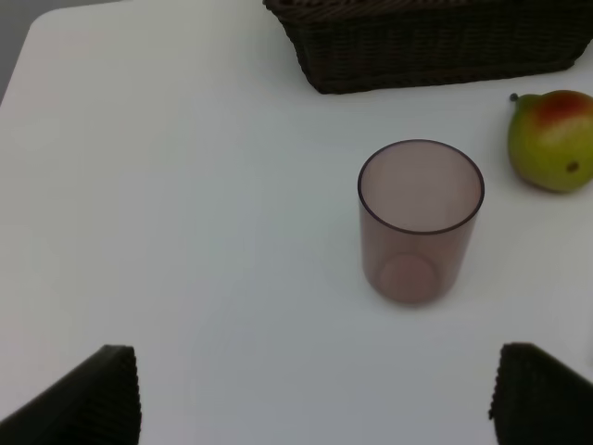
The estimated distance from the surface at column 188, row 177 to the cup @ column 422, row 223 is 0.191 m.
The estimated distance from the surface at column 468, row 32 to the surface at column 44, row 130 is 0.344 m.
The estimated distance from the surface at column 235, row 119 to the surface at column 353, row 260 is 0.170 m.
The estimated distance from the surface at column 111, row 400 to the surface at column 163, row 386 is 0.247 m.
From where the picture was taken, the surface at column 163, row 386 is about 0.341 m away.
